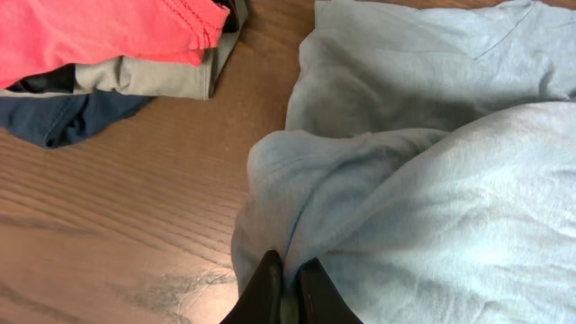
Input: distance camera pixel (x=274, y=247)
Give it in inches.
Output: Roughly 4.0 inches
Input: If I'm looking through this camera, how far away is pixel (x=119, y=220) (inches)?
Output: Roughly 9.4 inches
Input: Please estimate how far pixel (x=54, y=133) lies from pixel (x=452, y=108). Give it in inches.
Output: Roughly 11.9 inches
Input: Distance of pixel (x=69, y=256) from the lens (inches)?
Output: Roughly 9.2 inches
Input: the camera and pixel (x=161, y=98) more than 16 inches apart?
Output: No
